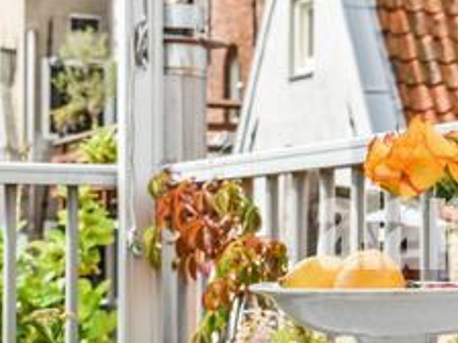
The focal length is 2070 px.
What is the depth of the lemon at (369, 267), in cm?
157.4
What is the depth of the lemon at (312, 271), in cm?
159.3
